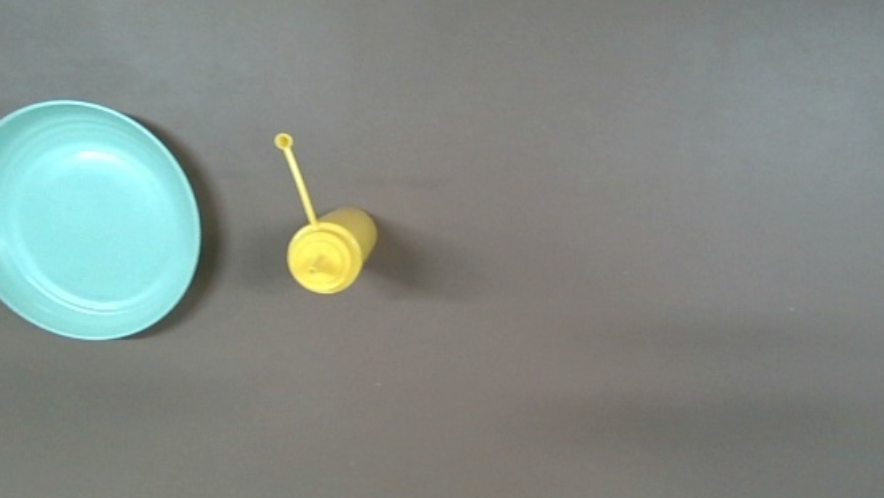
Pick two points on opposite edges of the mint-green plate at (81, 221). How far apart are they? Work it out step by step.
True span ≈ 19.8 cm
Edge pixels: (0, 298), (159, 140)
Apparent span = √((159 − 0)² + (298 − 140)²) = 224 px
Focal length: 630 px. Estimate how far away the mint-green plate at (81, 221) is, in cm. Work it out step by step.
Depth = focal length × true span / apparent span = 630 × 19.8 / 224 = 55.7 cm
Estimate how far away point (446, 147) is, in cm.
52.7
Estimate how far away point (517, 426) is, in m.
0.58
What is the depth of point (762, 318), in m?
0.56
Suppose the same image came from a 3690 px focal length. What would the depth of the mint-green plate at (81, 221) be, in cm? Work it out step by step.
Depth = focal length × true span / apparent span = 3690 × 19.8 / 224 = 326.2 cm
